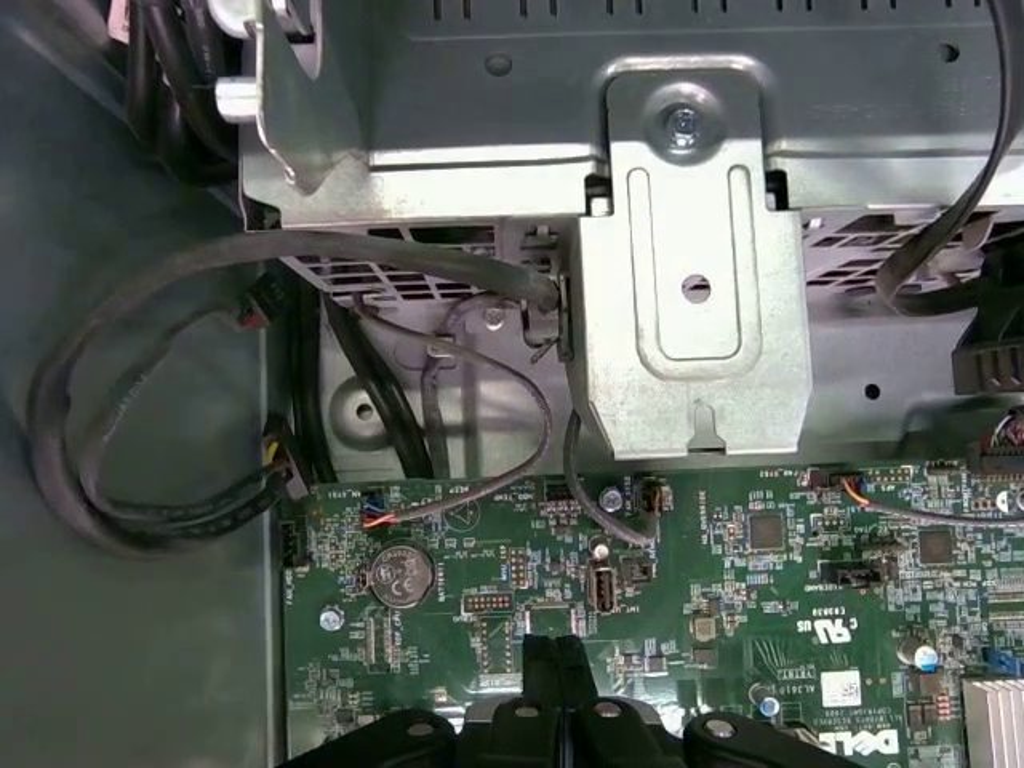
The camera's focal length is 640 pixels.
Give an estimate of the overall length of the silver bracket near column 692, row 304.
In the real world, the longest dimension of the silver bracket near column 692, row 304 is about 8.3 cm.

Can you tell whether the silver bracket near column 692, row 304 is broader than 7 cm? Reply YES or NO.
NO

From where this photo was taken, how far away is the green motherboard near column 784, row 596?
The green motherboard near column 784, row 596 appears at a camera distance of 21.2 cm.

